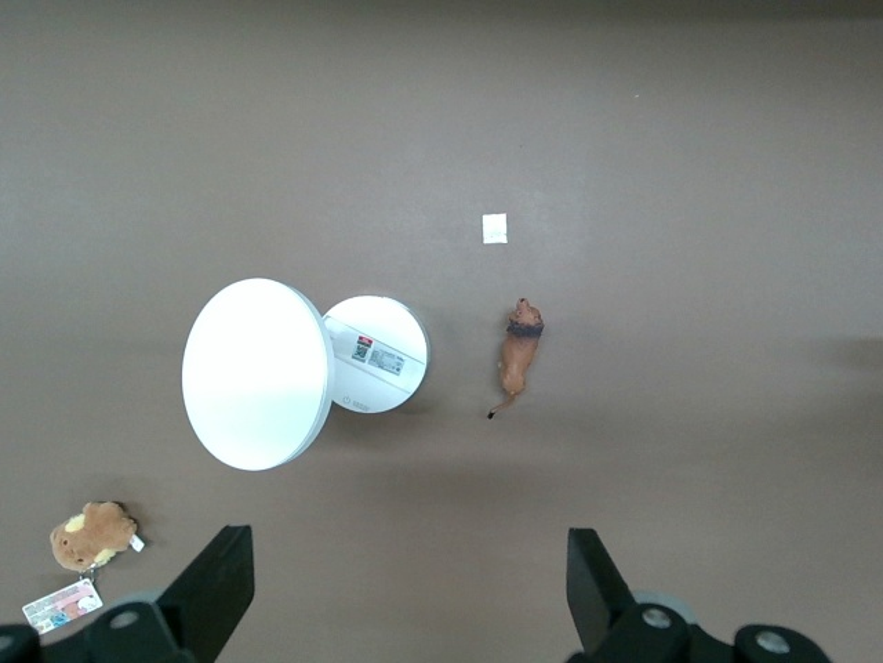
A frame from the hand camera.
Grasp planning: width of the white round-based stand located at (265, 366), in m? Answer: 0.092 m
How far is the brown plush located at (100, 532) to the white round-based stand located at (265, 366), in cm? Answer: 39.1 cm
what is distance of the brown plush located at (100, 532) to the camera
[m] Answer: 0.550 m
